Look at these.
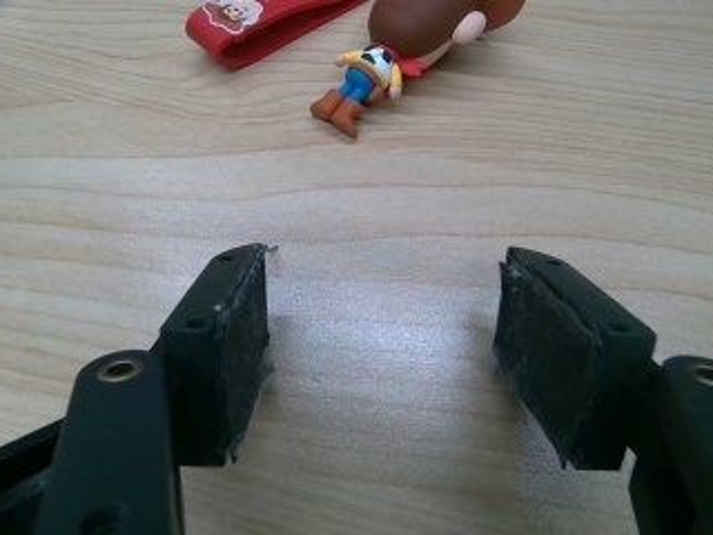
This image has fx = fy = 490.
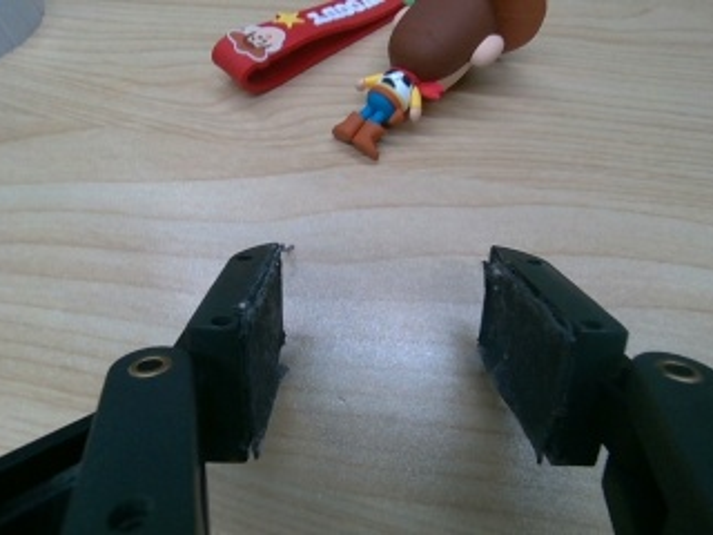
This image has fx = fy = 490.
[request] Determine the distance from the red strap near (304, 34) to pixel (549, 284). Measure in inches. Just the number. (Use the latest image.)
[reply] 5
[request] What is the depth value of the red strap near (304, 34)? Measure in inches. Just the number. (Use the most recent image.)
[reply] 6
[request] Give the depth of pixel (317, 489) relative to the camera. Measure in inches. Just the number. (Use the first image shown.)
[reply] 4
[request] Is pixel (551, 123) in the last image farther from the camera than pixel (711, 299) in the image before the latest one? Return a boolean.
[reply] True
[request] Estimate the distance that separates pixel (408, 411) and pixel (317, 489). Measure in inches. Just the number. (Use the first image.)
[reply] 1
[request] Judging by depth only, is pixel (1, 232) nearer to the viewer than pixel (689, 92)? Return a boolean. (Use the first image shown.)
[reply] True
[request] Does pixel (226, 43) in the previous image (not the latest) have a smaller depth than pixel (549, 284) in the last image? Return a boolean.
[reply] False
